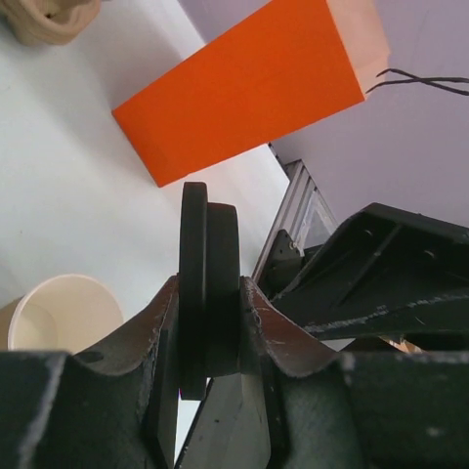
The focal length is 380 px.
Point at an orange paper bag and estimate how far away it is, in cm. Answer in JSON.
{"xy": [301, 61], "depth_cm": 33.5}
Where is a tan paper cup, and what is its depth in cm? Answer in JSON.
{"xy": [68, 312], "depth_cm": 33.0}
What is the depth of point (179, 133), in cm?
43.1
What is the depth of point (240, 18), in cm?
67.9
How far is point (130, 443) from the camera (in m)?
0.06
